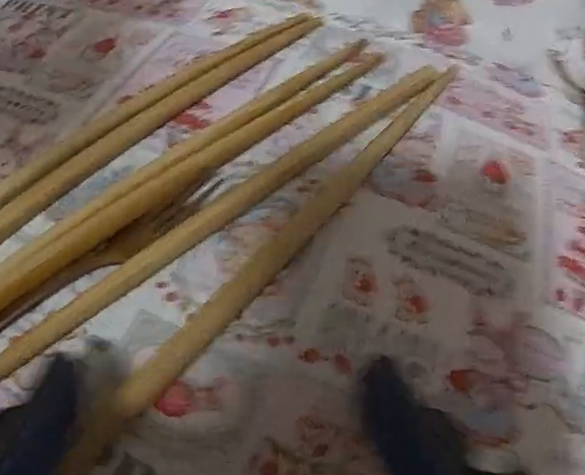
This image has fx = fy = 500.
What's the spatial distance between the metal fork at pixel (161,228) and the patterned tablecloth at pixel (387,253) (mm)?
70 mm

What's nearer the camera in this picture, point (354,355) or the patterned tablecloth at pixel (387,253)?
point (354,355)

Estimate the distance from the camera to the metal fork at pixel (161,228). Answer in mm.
147 mm

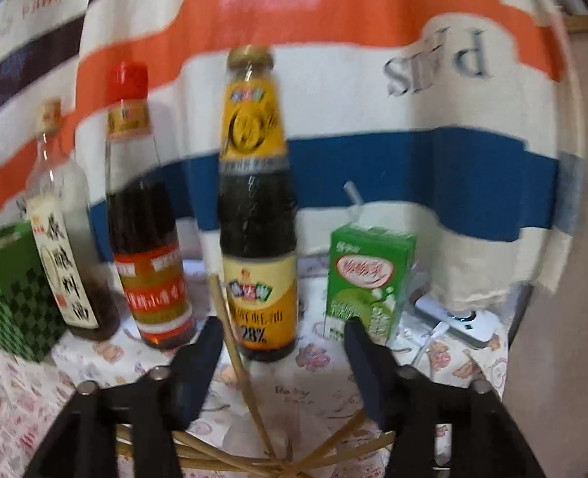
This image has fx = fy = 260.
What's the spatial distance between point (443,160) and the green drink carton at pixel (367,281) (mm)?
109 mm

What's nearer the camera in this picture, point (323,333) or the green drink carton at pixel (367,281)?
the green drink carton at pixel (367,281)

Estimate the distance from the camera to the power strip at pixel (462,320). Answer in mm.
223 mm

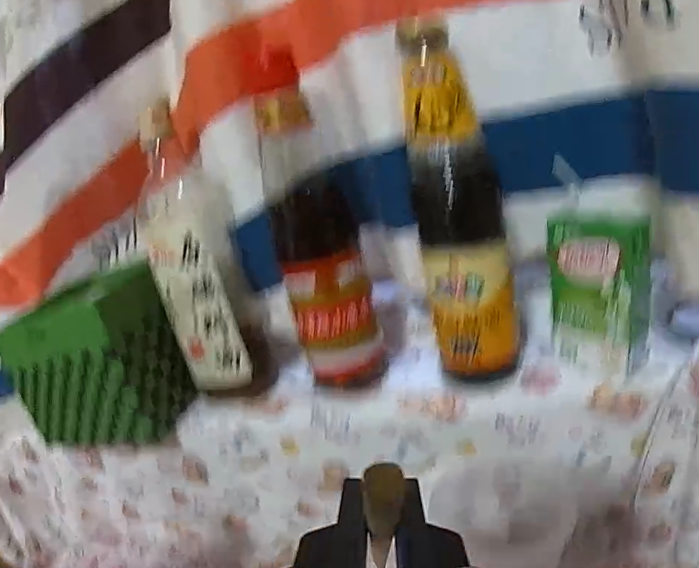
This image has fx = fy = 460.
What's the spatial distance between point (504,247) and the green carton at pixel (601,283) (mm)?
69 mm

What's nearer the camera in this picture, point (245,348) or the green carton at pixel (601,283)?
the green carton at pixel (601,283)

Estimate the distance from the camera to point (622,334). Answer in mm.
257 mm

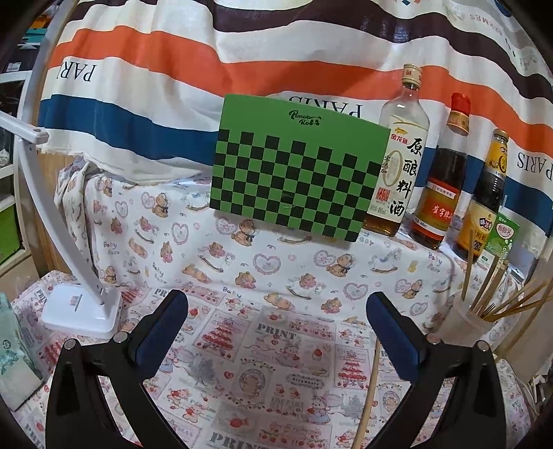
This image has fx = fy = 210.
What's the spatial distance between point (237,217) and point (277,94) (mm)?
196 mm

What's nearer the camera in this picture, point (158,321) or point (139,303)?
point (158,321)

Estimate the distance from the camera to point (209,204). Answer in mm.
239 mm

